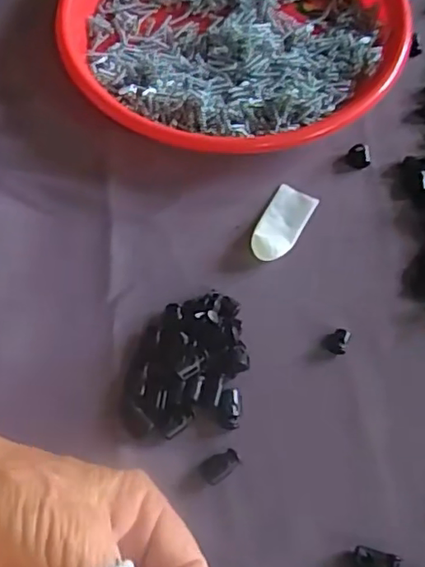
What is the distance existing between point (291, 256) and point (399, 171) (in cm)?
9.5

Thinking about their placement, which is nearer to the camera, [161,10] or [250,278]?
[250,278]

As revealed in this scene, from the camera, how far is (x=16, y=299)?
351mm

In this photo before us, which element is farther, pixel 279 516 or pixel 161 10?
pixel 161 10

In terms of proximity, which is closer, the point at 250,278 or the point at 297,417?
the point at 297,417

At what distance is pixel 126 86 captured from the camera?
1.334 feet

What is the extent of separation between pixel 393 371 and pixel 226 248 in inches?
4.72

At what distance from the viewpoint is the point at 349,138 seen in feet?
1.31

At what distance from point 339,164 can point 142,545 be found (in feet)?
0.88

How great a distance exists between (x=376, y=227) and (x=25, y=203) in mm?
221

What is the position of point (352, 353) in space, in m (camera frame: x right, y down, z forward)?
(0.078, 0.040, 0.340)

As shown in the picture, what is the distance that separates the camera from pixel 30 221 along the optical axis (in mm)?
374

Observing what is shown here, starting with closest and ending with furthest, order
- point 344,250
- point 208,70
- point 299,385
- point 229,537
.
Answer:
point 229,537
point 299,385
point 344,250
point 208,70

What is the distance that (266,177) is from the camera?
0.39 m

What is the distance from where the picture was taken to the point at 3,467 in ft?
0.76

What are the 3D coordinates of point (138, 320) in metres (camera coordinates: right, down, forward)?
(-0.043, 0.022, 0.347)

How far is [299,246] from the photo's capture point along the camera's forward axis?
0.37m

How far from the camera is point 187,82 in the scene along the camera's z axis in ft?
1.34

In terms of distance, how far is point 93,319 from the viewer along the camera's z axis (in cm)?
35.0

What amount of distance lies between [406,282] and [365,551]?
0.15m

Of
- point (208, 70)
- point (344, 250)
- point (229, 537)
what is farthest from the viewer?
point (208, 70)

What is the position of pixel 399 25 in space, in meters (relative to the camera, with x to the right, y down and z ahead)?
(0.124, -0.172, 0.416)

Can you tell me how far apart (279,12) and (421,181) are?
168 mm
